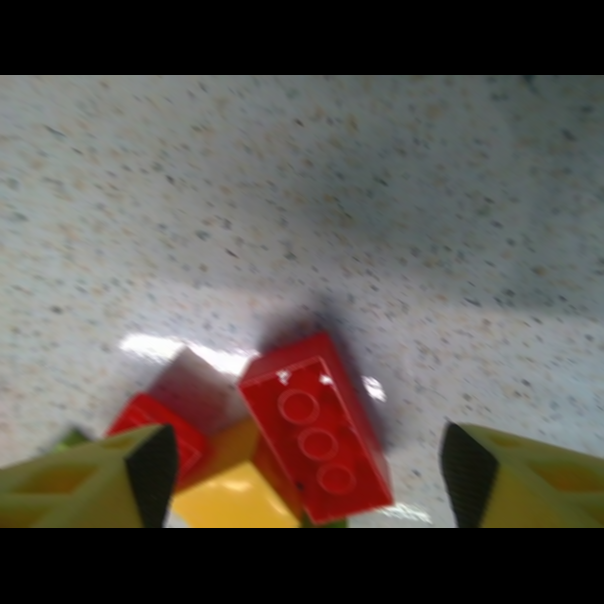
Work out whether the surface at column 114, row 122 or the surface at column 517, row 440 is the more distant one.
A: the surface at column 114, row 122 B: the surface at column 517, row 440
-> A
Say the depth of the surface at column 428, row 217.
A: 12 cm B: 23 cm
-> A
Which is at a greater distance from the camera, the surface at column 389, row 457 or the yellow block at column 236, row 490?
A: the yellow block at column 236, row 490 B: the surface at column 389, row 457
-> B
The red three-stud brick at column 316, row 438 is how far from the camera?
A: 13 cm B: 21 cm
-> A
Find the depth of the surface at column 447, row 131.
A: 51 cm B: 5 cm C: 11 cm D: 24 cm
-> C
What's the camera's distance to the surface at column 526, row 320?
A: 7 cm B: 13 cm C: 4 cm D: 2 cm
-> B
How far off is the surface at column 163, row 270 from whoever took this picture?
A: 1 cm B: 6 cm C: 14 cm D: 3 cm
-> C
